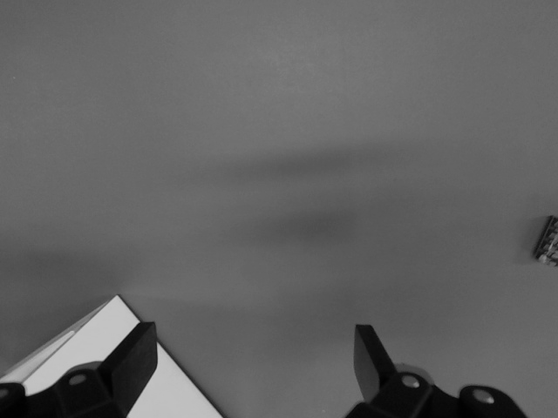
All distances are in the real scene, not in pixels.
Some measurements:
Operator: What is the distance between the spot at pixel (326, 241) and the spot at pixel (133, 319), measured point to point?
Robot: That's roughly 329 mm.
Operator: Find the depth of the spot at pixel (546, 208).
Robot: Approximately 436 mm.
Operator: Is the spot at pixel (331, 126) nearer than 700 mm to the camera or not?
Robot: yes
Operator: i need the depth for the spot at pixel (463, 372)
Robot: It's 522 mm away.
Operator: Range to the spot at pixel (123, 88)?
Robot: I'd estimate 437 mm.
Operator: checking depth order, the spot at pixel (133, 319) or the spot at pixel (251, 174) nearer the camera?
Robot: It looks like the spot at pixel (251, 174) is nearer.
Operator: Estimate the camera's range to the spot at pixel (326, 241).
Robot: Roughly 476 mm.
